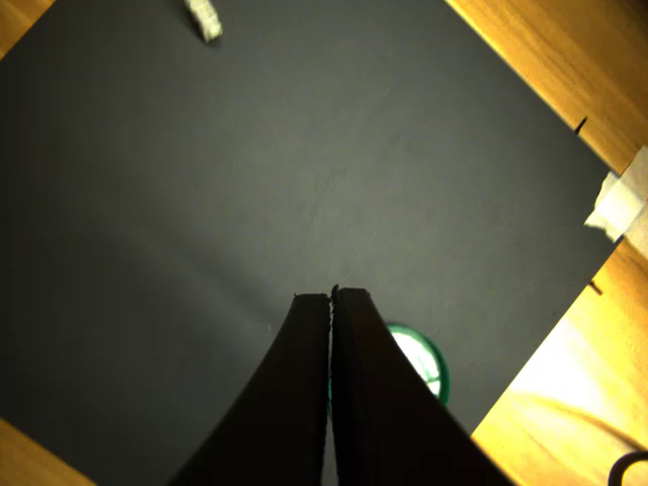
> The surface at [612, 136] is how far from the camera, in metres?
0.375 metres.
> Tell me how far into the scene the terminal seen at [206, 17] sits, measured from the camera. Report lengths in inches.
12.3 inches.
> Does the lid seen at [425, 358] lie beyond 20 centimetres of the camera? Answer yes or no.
Yes.
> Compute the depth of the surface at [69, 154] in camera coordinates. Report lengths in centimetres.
31.9 centimetres.
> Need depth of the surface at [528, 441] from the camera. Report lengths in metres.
0.374 metres.
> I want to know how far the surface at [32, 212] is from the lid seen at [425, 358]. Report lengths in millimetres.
228 millimetres.
